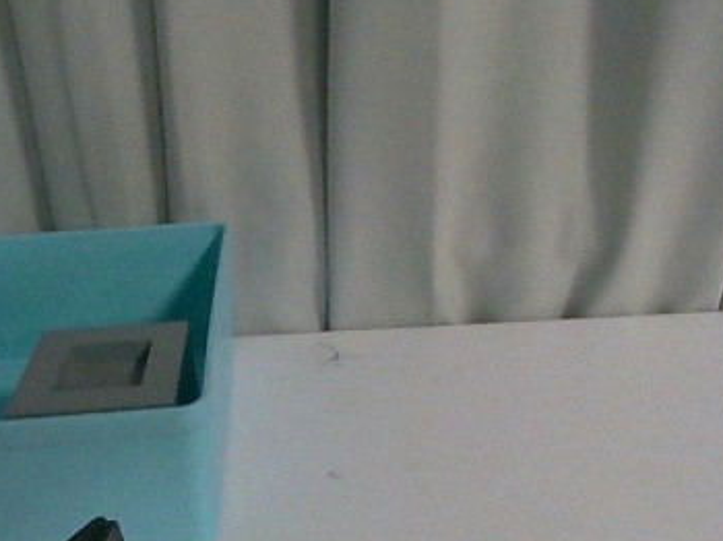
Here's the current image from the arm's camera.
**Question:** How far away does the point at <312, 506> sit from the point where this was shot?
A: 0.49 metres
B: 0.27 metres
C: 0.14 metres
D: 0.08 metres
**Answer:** A: 0.49 metres

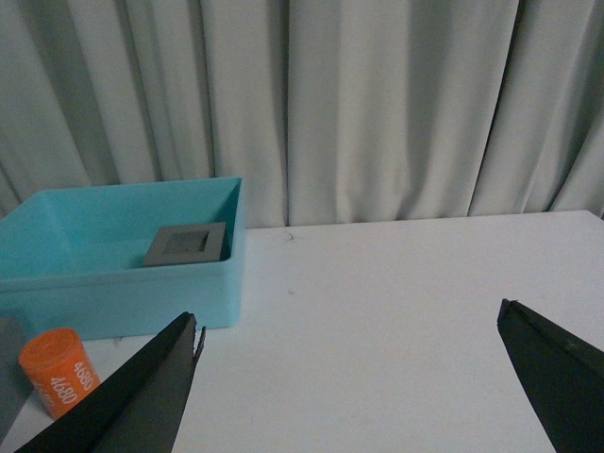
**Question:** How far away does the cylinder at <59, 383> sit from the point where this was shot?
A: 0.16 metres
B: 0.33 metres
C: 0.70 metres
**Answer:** B: 0.33 metres

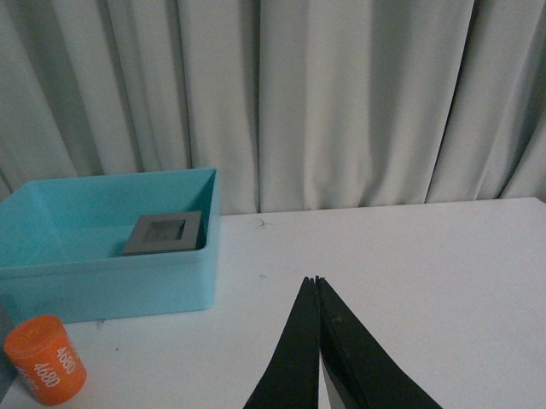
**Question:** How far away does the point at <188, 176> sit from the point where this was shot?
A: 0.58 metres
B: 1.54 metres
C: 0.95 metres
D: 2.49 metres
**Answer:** A: 0.58 metres

